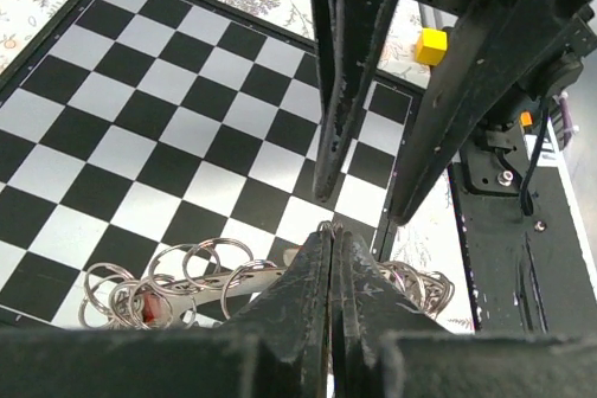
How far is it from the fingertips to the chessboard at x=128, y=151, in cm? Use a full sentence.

The separation between the fingertips and the chessboard at x=128, y=151 measures 27.3 centimetres.

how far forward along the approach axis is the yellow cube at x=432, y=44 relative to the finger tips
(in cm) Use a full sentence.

Looking down the gripper's axis, the fingertips are behind the yellow cube at x=432, y=44 by 35.3 centimetres.

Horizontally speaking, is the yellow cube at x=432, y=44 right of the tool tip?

Yes.

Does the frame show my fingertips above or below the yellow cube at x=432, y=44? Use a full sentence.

In the frame, the fingertips are below the yellow cube at x=432, y=44.

